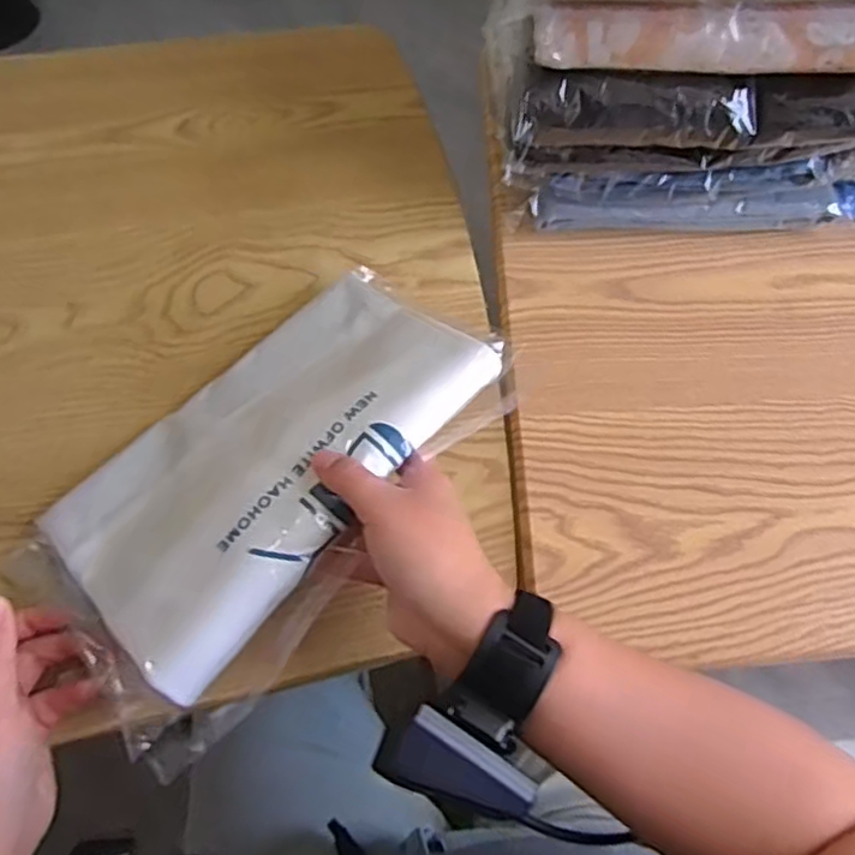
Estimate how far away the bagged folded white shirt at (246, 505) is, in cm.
42.7
